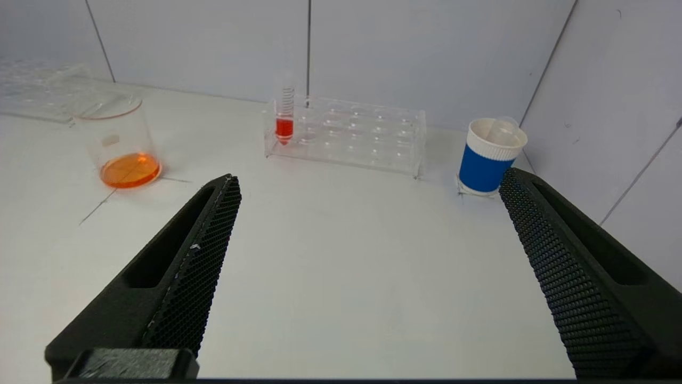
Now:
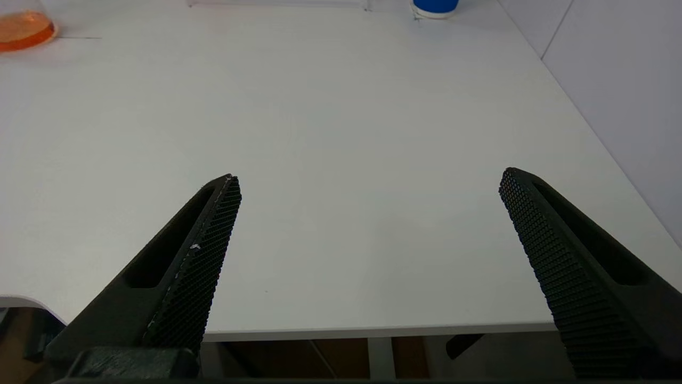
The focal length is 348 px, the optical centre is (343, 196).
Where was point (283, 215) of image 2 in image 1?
out of view
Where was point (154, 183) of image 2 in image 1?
[209, 347]
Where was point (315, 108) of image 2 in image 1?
[357, 285]
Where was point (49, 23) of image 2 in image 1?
[157, 165]
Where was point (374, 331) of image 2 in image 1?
out of view
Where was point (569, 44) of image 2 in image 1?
hidden
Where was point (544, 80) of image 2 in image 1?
hidden
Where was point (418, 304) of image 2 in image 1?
out of view
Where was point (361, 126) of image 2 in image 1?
[396, 312]
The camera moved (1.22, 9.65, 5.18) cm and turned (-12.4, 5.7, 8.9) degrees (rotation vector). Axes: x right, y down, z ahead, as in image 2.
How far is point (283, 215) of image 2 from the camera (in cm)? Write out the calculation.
Same point in image 1: out of view, so can't triangulate
Depth by eye ≈ 25.4 cm
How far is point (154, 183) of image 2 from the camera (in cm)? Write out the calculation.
Same point in image 1: (209, 347)
Lens distortion: small
Corrected for the turn = (209, 347) rotated by (12.4, -5.7, -8.9) degrees = (198, 289)
Shift in y = 289 − 183 = 106 px
Pixels from centre = 289 − 196 = 93 px
Depth = (focal length × move down − pixels from centre × move ahead) / shift = (348 × 9.65 − 93 × 5.18) / 106 = (3358.2 − 481.74) / 106 = 2876.46 / 106 = 27.1 cm
